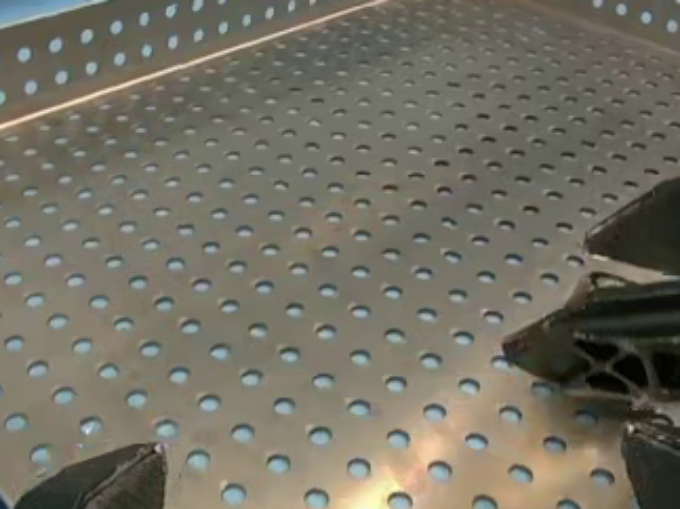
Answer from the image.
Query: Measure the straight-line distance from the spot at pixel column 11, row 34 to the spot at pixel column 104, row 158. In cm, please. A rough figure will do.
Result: 8
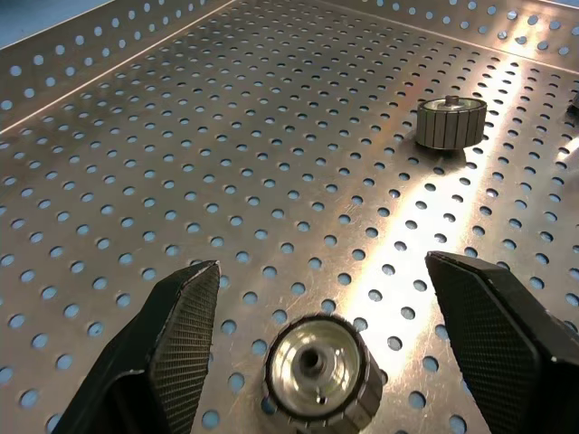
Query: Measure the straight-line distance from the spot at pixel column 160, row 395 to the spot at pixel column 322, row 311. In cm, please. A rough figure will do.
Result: 12
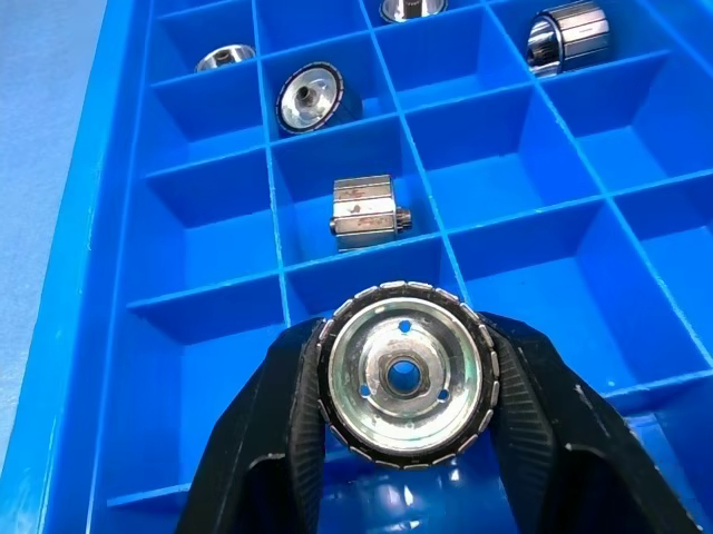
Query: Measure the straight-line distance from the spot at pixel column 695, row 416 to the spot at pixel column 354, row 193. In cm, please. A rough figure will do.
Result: 11
